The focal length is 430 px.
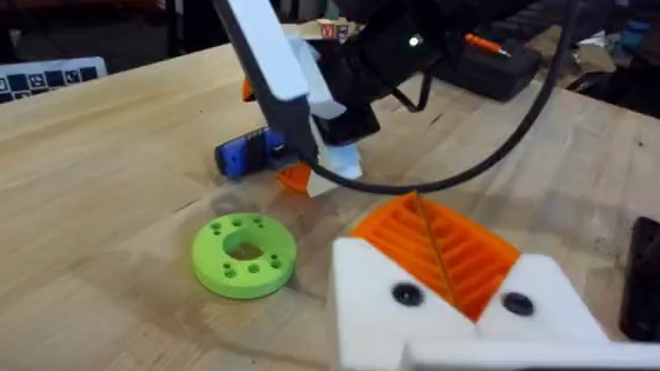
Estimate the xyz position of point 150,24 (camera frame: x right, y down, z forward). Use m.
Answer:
(-1.439, -1.288, 3.375)

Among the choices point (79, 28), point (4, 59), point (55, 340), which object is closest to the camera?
point (55, 340)

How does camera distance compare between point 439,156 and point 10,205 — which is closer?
point 10,205

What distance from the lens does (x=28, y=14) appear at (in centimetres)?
121.8

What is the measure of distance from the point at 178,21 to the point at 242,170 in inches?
110.49

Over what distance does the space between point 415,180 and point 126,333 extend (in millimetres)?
353

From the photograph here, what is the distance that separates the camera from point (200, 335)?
1.026ft

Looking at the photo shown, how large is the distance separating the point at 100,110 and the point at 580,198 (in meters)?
0.624

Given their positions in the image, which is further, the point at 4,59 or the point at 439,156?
the point at 4,59

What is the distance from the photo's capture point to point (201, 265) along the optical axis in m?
0.343

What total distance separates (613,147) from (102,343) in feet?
2.388

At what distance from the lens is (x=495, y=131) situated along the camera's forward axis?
0.666m

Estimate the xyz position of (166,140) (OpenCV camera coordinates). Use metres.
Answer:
(-0.200, -0.055, 0.518)

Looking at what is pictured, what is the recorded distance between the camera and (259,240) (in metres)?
0.382

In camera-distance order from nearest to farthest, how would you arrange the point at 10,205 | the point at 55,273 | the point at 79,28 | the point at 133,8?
the point at 55,273, the point at 10,205, the point at 79,28, the point at 133,8

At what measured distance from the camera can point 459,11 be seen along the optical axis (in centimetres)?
33.6

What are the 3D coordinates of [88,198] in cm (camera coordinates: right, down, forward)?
(-23.8, 1.3, 41.4)

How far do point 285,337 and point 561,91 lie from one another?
0.785 metres

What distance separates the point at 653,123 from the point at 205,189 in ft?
2.612

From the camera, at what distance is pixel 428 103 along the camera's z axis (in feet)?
2.358

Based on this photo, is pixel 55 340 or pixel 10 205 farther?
pixel 10 205

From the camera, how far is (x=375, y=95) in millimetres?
391

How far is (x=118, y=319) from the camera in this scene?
0.313m
